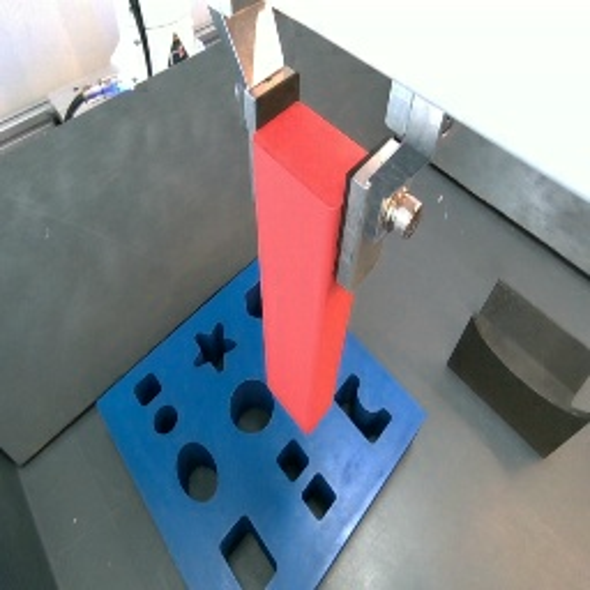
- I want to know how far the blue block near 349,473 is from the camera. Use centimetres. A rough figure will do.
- About 32 centimetres.
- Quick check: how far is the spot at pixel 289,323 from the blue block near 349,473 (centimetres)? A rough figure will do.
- Approximately 19 centimetres.
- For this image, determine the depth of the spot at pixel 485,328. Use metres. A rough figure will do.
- Maybe 0.40 metres.
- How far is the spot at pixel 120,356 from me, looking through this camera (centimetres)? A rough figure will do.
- I'd say 41 centimetres.
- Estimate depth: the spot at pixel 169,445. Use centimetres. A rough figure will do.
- Looks like 33 centimetres.
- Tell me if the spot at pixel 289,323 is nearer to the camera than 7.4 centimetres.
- No.
